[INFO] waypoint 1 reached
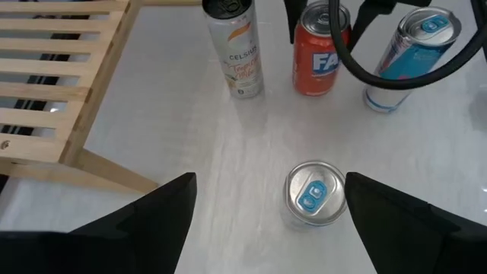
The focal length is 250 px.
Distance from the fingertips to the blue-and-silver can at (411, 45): 0.23 m.
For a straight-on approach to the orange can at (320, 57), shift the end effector 0.08 m to the right and 0.05 m up.
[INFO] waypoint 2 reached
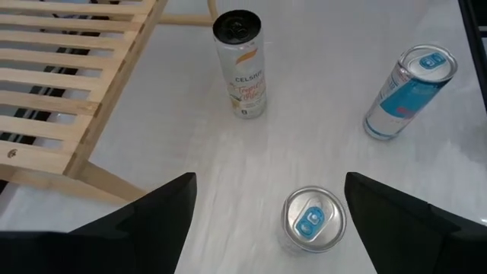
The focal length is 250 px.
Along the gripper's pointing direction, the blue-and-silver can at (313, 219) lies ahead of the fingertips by 0.07 m.
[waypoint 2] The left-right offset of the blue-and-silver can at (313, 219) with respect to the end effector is 0.04 m to the right.
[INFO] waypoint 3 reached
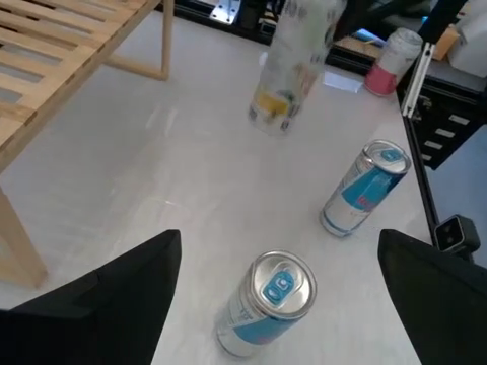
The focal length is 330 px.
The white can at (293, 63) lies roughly 0.35 m from the fingertips.
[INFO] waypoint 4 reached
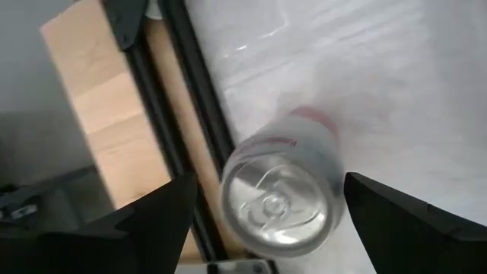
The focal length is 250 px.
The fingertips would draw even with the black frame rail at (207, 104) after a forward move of 0.14 m.
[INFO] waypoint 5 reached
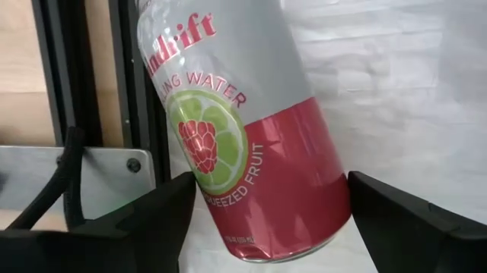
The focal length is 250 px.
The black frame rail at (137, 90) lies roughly 0.10 m from the fingertips.
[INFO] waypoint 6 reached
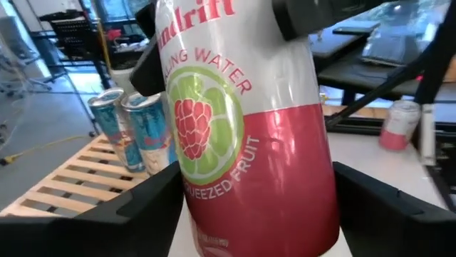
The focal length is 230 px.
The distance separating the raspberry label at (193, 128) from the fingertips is 0.04 m.
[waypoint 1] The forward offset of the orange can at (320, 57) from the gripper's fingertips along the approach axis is 0.20 m.
